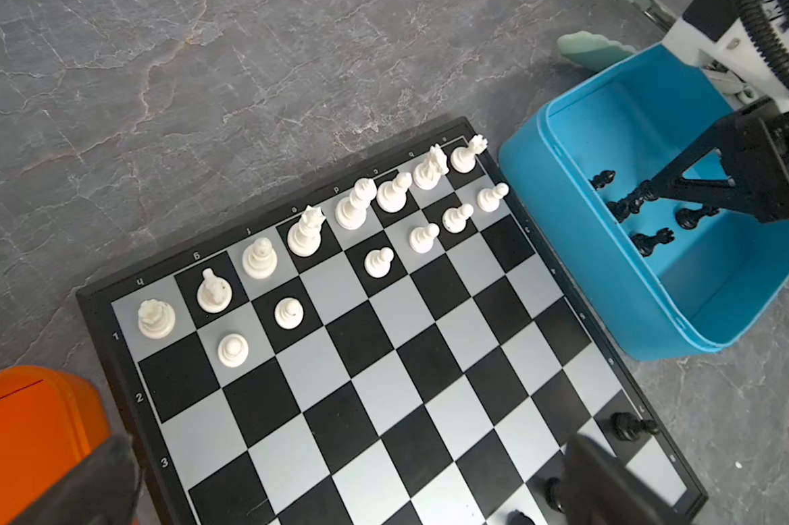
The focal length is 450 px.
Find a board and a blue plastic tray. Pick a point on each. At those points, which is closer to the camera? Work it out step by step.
Board: pixel (339, 461), depth ≈ 23.9 cm
Blue plastic tray: pixel (654, 98), depth ≈ 41.5 cm
Compare the depths: 23.9 < 41.5
Closer: board
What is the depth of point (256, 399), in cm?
24.0
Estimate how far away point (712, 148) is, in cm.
31.3
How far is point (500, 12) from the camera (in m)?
0.428
